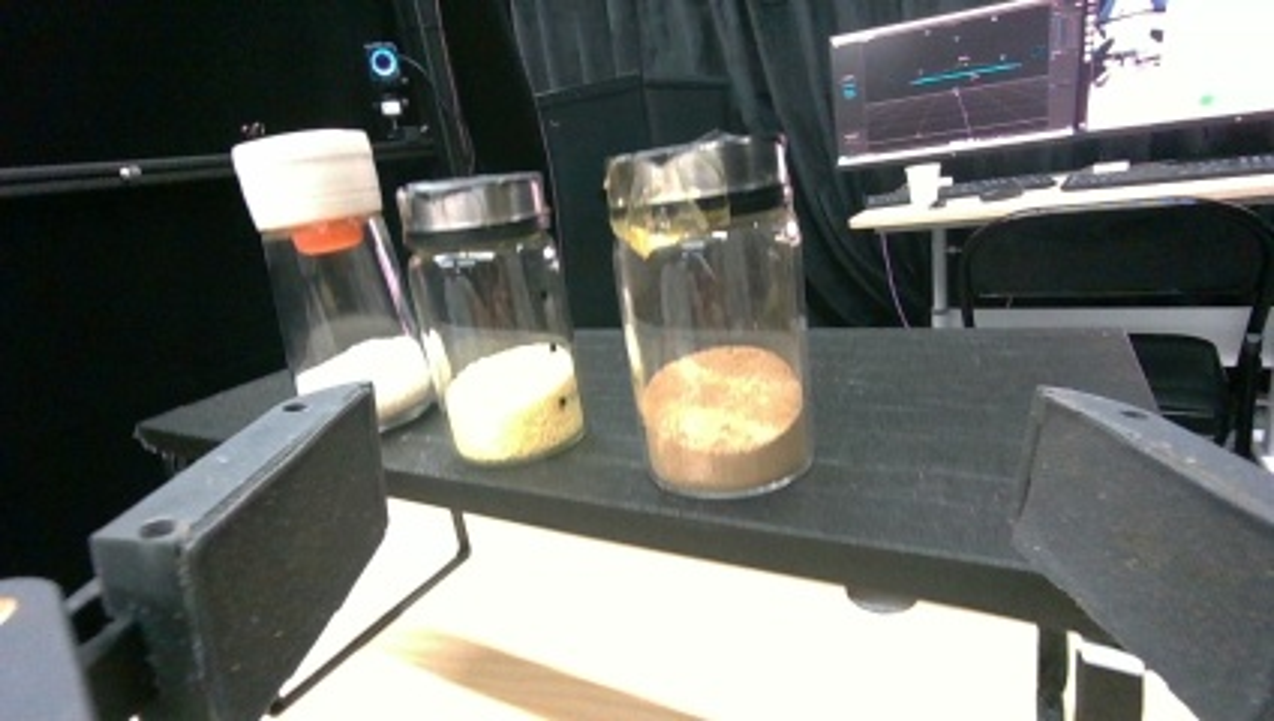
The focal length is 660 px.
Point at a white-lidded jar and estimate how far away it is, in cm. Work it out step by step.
Position in the image: (307, 172)
Endpoints: (275, 296), (394, 264)
Apparent size = √((394 − 275)² + (296 − 264)²) = 123 px
Real size ≈ 5.3 cm
Depth = focal length × real size / apparent size = 660 × 5.3 / 123 = 28.4 cm
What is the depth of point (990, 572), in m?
0.157
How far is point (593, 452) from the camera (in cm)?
25.3
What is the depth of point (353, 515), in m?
0.084
